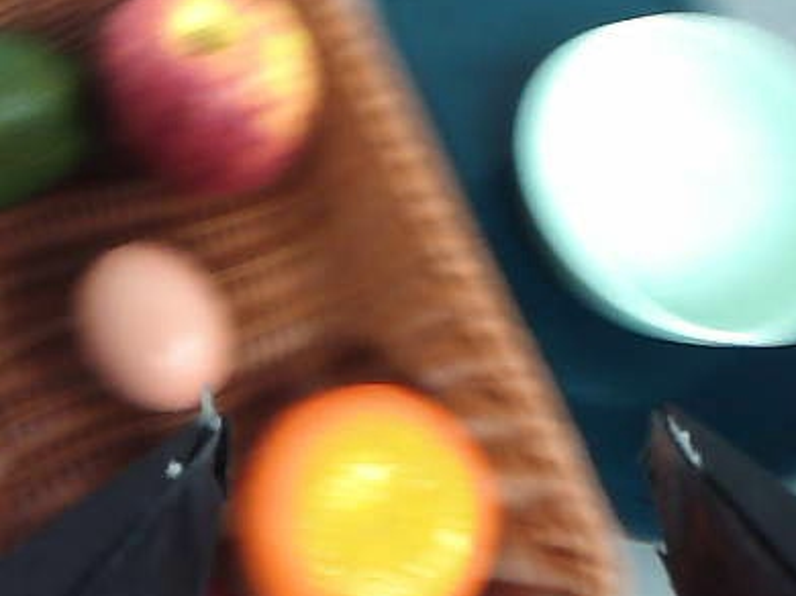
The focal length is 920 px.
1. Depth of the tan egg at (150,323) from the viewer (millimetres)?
About 302 millimetres
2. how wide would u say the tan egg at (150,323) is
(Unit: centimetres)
About 5 centimetres
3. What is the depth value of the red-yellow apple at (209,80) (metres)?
About 0.31 metres
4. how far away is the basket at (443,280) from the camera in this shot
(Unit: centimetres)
About 32 centimetres
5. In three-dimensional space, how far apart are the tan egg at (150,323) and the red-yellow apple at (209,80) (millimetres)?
About 82 millimetres
